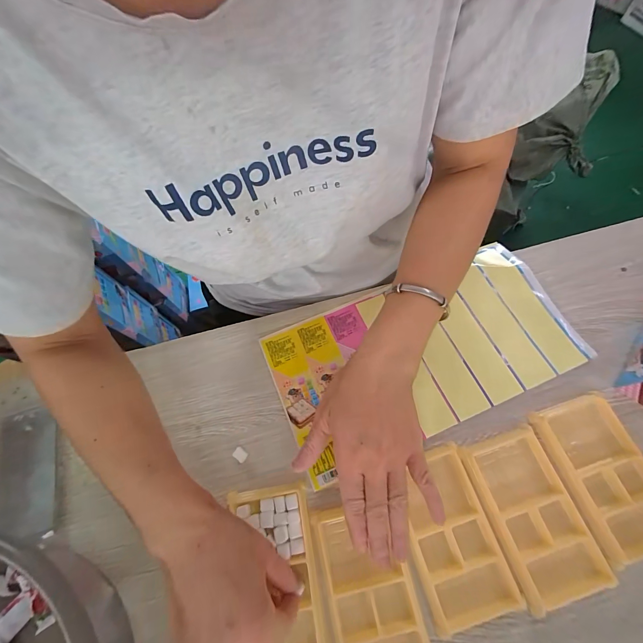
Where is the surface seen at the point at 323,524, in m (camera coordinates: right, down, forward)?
(0.002, 0.193, 0.296)

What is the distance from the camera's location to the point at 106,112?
16.0 cm

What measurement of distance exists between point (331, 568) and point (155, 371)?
0.27m

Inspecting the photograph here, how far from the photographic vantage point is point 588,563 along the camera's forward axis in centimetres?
27.7

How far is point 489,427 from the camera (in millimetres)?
326

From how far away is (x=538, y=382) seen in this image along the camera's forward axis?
337 millimetres

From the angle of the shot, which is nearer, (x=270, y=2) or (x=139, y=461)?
(x=270, y=2)

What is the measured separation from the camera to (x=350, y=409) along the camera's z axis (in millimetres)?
253

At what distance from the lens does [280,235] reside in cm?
24.6

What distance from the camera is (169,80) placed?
0.520 ft

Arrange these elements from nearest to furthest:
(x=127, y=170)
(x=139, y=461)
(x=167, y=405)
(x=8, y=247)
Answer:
(x=127, y=170)
(x=8, y=247)
(x=139, y=461)
(x=167, y=405)

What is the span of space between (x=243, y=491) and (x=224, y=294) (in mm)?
245

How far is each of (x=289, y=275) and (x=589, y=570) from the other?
0.40m

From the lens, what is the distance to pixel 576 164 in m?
1.00

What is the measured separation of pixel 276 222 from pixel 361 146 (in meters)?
0.08

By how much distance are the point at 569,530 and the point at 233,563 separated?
302 millimetres

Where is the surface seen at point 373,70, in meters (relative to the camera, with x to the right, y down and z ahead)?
(0.028, -0.135, 0.167)

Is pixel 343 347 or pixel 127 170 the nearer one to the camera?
pixel 127 170

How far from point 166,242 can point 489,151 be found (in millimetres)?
272

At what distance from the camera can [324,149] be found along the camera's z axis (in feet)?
0.68

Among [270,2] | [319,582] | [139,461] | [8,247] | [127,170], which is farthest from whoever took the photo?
[319,582]

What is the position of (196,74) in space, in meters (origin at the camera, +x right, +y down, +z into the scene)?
(-0.065, -0.127, 0.160)
